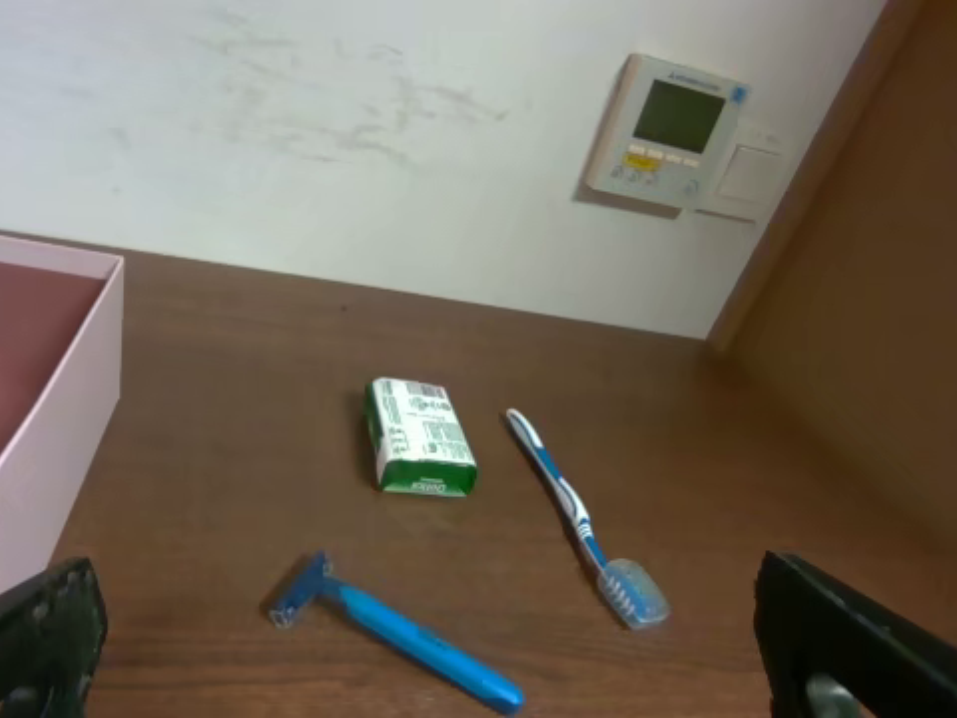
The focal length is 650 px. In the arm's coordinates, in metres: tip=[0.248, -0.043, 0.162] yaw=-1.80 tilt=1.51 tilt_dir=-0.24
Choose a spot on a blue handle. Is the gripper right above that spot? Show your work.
Blue handle: pixel (491, 689)
Going straight down, the gripper lands: below the image
Gap right in the image ≈ 0.075 m
Gap up in the image ≈ 0.110 m
Image right, in the arm's axes = (cos(yaw), sin(yaw)) = (cos(-1.80), sin(-1.80)) = (-0.227, -0.974)
Image up, in the arm's axes = (-sin(yaw), cos(yaw)) = (0.974, -0.227)
Move = gap right × image right + gap up × image up = 0.075 × (-0.227, -0.974) + 0.110 × (0.974, -0.227) = (0.090, -0.098) m
New position = tip + move = (0.248, -0.043) + (0.090, -0.098) = (0.338, -0.141) m
Distance to move = √(0.090² + (-0.098)²) = 0.133 m
Lined up (within 0.02 m)? 0.133 ≥ 0.02, so no
